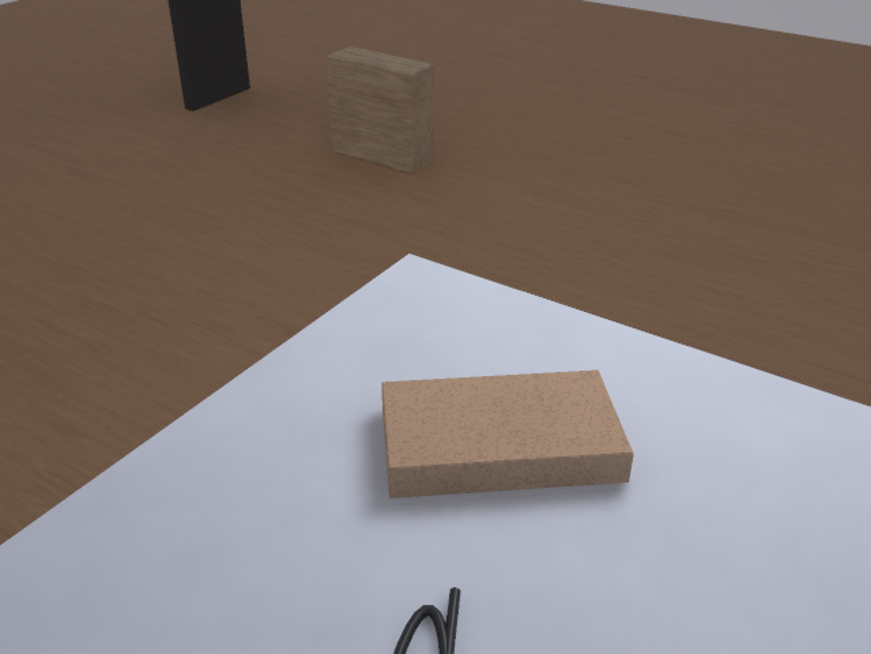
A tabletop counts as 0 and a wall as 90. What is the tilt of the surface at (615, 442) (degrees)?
About 0°
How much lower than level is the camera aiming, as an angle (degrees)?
About 34°
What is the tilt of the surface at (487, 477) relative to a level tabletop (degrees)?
About 90°
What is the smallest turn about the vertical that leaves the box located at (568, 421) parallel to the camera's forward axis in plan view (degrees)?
About 84°
